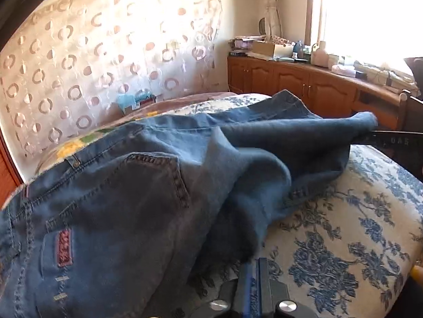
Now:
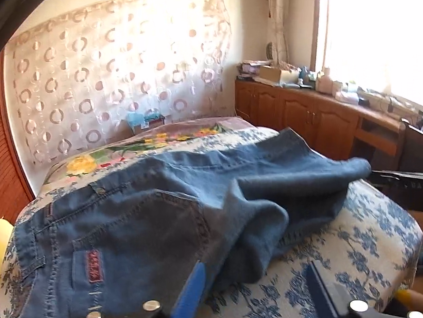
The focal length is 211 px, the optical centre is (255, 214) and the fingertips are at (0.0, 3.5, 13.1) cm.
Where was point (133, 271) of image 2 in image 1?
[106, 250]
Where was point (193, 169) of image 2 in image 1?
[178, 132]
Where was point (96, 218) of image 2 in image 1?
[71, 194]
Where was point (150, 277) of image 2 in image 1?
[122, 256]
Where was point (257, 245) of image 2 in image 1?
[251, 208]
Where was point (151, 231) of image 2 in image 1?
[126, 200]
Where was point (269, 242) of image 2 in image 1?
[266, 204]
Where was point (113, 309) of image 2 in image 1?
[80, 297]
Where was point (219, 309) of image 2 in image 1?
[206, 292]
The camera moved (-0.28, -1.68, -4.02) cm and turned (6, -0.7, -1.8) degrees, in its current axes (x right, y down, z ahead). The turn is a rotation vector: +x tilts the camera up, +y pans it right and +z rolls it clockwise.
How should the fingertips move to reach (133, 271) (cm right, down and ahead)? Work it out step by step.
Match in image 1: (106, 250)
Lens distortion: too large to triangulate
Estimated depth ≈ 17.5 cm
Right of the camera ≈ -11.8 cm
Down from the camera ≈ 5.6 cm
From the fingertips = (right, down, depth) − fingertips = (-11.8, 5.6, 17.5) − (0.0, 3.5, 13.1) = (-11.8, 2.1, 4.4) cm
Between the fingers? no
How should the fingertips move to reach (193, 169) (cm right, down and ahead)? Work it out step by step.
Match in image 1: (178, 132)
Lens distortion: too large to triangulate
Estimated depth ≈ 30.6 cm
Right of the camera ≈ -9.3 cm
Down from the camera ≈ -6.7 cm
From the fingertips = (right, down, depth) − fingertips = (-9.3, -6.7, 30.6) − (0.0, 3.5, 13.1) = (-9.3, -10.2, 17.5) cm
Between the fingers? no
